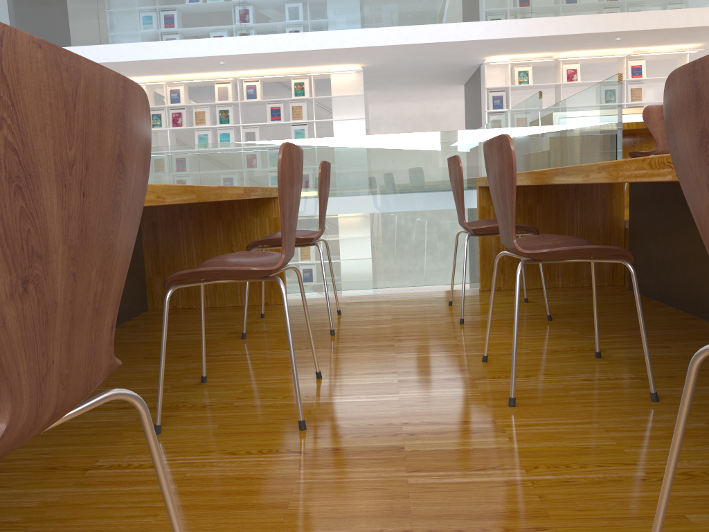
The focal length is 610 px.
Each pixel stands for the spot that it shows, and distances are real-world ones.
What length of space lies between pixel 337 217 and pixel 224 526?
2.32 m

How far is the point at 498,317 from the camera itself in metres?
2.63

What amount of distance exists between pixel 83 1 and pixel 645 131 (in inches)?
271

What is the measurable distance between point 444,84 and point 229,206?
27.9ft

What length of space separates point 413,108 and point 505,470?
1230 cm

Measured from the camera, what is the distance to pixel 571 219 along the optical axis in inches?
127

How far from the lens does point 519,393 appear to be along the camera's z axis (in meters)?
1.67

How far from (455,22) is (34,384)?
798 cm

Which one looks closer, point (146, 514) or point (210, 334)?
point (146, 514)

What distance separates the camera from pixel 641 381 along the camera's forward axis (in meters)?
1.72

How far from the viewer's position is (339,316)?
2.81 m

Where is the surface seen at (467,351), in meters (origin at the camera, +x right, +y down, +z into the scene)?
(0.39, 0.29, 2.12)

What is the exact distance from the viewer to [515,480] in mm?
1184

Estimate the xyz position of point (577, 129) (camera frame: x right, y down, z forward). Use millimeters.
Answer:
(1428, -875, 3928)

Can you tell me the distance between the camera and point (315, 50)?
303 inches

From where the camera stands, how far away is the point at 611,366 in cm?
187

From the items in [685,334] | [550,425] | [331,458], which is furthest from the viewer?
[685,334]

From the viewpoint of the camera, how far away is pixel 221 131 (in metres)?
9.05

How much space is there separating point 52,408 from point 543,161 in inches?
122

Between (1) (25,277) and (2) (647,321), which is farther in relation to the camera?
(2) (647,321)

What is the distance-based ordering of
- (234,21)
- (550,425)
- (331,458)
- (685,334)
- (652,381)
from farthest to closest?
1. (234,21)
2. (685,334)
3. (652,381)
4. (550,425)
5. (331,458)

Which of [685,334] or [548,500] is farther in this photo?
[685,334]

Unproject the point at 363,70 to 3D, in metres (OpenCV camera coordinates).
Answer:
(0.13, -2.91, 9.14)
